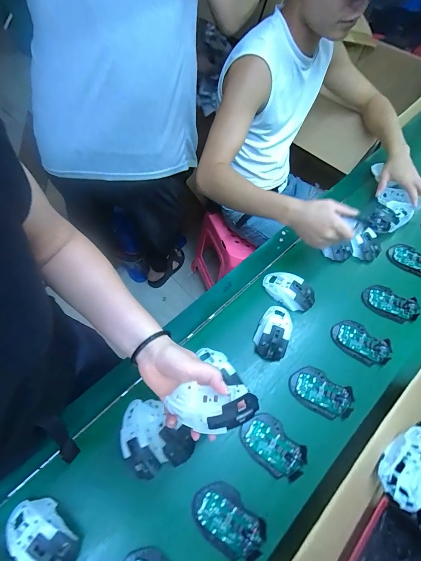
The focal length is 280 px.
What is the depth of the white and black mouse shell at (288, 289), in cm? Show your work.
Opposite edges: (266, 274), (311, 307)
True span ≈ 12.4 cm
Span in pixels = sqrt((311 - 266)^2 + (307 - 274)^2) = 56 px
Depth = focal length * true span / span in pixels = 280 * 12.4 / 56 = 62.0 cm
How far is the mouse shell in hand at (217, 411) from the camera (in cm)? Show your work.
Opposite edges: (163, 404), (258, 408)
True span ≈ 11.5 cm
Span in pixels = sqrt((258 - 163)^2 + (408 - 404)^2) = 95 px
Depth = focal length * true span / span in pixels = 280 * 11.5 / 95 = 33.9 cm
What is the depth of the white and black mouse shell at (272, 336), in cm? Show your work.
Opposite edges: (282, 307), (264, 360)
True span ≈ 11.6 cm
Span in pixels = sqrt((282 - 264)^2 + (360 - 307)^2) = 56 px
Depth = focal length * true span / span in pixels = 280 * 11.6 / 56 = 58.0 cm
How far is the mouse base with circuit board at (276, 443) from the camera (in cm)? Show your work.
Opposite edges: (247, 422), (302, 474)
True span ≈ 13.2 cm
Span in pixels = sqrt((302 - 247)^2 + (474 - 422)^2) = 76 px
Depth = focal length * true span / span in pixels = 280 * 13.2 / 76 = 48.6 cm
